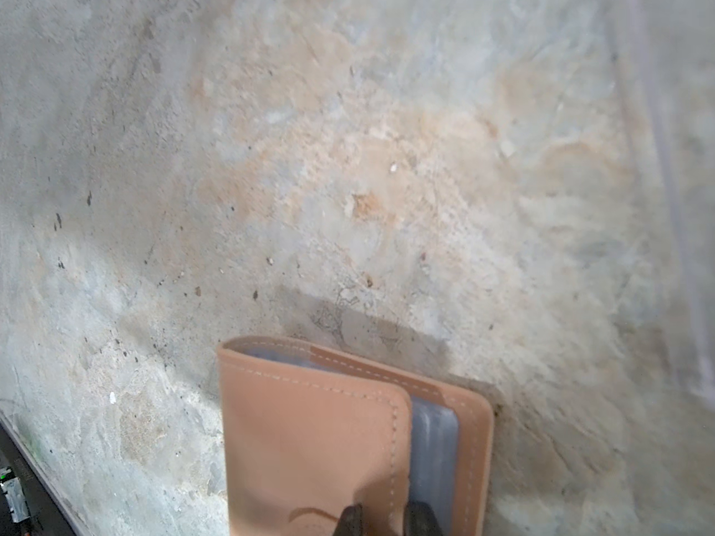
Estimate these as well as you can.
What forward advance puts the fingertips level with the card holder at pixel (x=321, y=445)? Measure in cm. About 1.4 cm
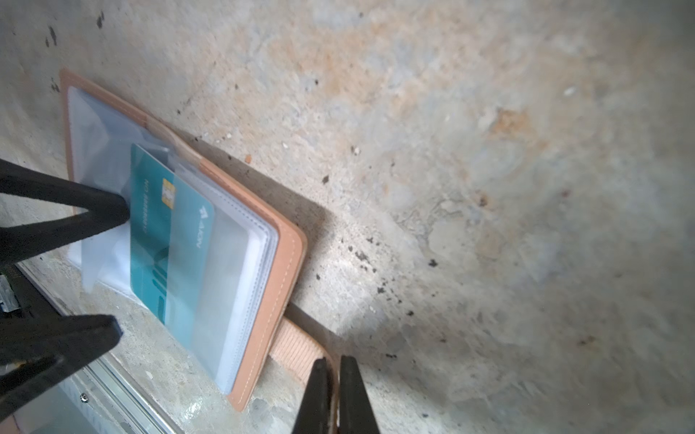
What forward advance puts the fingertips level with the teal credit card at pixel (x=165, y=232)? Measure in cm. About 5.7 cm
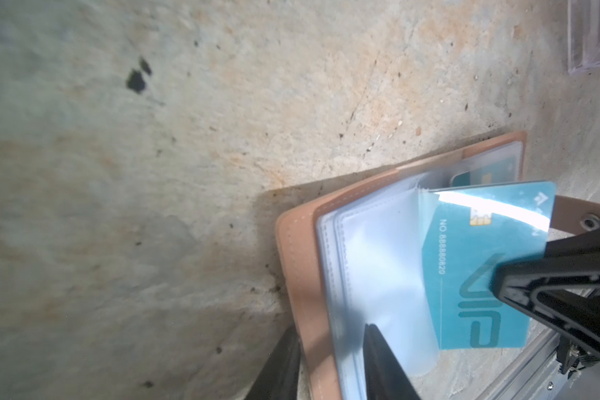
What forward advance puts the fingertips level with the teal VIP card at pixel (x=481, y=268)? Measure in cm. About 2.7 cm
